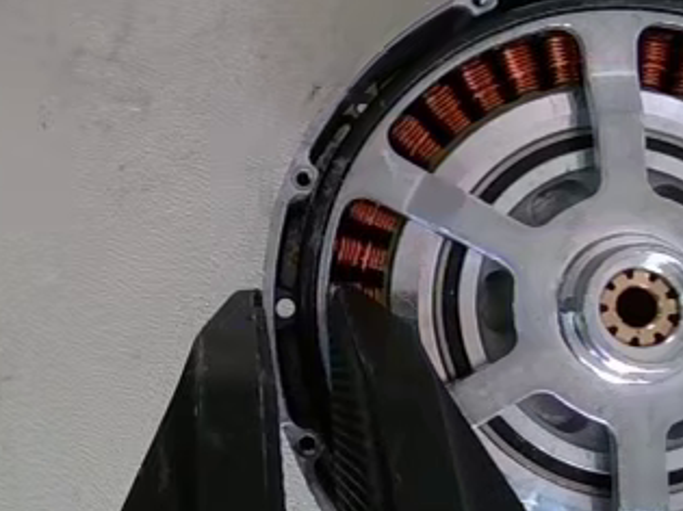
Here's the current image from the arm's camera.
Point x=580, y=135 and point x=358, y=423: which one is nearer to the camera? Answer: point x=358, y=423
camera to the motor housing near x=508, y=74 distance pls Answer: 0.100 meters
Need depth of the spoked rotor near x=636, y=306 from the camera. Answer: 0.098 meters
